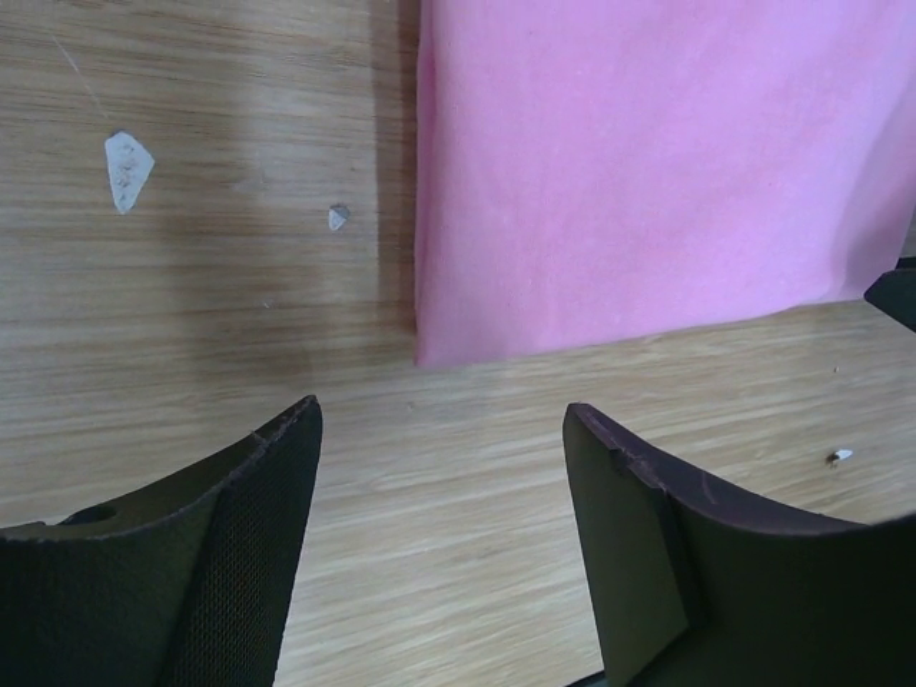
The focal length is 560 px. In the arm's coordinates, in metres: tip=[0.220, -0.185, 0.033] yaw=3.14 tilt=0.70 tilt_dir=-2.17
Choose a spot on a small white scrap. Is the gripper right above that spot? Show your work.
Small white scrap: pixel (132, 163)
Going straight down, the gripper lands at: (413, 384)
Offset right in the picture ≈ -0.065 m
Offset up in the picture ≈ 0.064 m
Picture right, in the arm's axes = (cos(yaw), sin(yaw)) = (cos(3.14), sin(3.14)) = (-1.000, 0.002)
Picture up, in the arm's axes = (-sin(yaw), cos(yaw)) = (-0.002, -1.000)
Move = offset right × picture right + offset up × picture up = -0.065 × (-1.000, 0.002) + 0.064 × (-0.002, -1.000) = (0.065, -0.064) m
New position = tip + move = (0.220, -0.185) + (0.065, -0.064) = (0.285, -0.249) m
Distance to move = √(0.065² + (-0.064)²) = 0.091 m
Lined up (within 0.02 m)? 0.091 ≥ 0.02, so no
